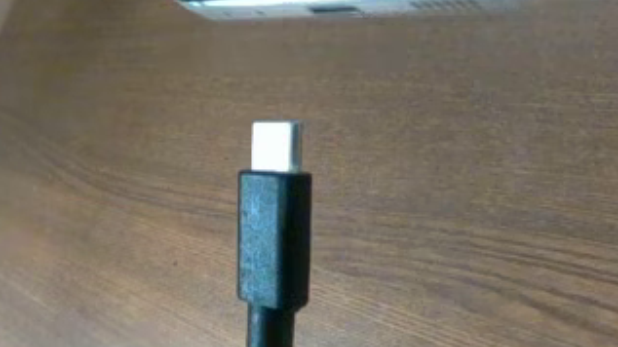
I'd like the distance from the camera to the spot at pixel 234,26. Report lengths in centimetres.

50.7 cm

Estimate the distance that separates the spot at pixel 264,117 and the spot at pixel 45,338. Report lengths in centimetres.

25.9 cm

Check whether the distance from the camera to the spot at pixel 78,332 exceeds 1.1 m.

nope

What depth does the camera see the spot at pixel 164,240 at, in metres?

0.459 m

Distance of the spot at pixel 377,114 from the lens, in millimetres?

384 mm

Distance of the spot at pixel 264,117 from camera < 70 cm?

yep

